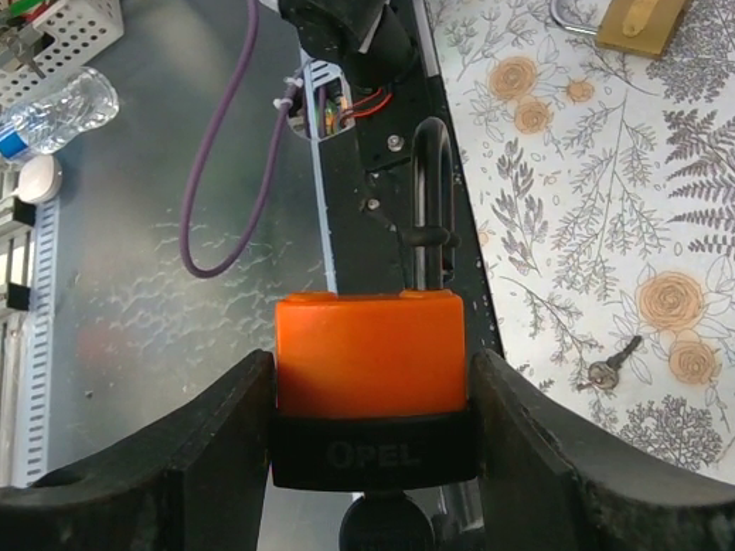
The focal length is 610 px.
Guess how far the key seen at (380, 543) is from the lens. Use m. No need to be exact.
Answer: The camera is 0.14 m from the key seen at (380, 543).
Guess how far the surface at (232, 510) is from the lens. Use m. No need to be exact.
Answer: The camera is 0.10 m from the surface at (232, 510).
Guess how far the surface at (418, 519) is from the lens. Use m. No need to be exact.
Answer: The camera is 0.14 m from the surface at (418, 519).
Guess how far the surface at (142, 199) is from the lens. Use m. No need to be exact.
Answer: The camera is 0.65 m from the surface at (142, 199).
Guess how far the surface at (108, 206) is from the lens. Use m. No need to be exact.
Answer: The camera is 0.67 m from the surface at (108, 206).
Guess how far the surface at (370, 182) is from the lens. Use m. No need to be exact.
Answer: The camera is 0.52 m from the surface at (370, 182).
